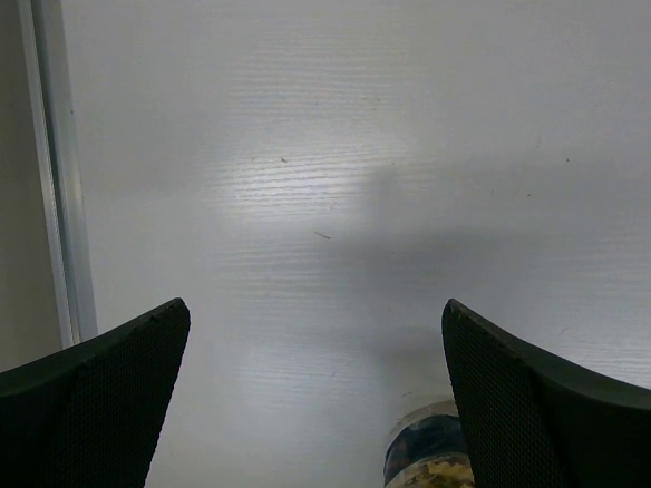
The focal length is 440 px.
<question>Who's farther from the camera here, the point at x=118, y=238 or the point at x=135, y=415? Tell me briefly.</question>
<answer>It would be the point at x=118, y=238.</answer>
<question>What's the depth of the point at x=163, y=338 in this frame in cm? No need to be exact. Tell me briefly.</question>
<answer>It's 13cm away.</answer>
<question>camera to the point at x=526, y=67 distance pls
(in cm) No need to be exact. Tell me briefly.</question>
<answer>Maybe 27cm.</answer>
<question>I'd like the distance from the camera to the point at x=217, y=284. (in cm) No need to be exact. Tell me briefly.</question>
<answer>I'd estimate 31cm.</answer>
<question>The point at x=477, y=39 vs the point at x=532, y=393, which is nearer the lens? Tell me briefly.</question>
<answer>The point at x=532, y=393.</answer>
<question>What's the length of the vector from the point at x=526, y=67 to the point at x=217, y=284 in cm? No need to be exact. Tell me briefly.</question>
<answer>Close to 25cm.</answer>
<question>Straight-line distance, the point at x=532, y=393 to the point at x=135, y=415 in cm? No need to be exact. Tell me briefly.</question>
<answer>It's about 9cm.</answer>
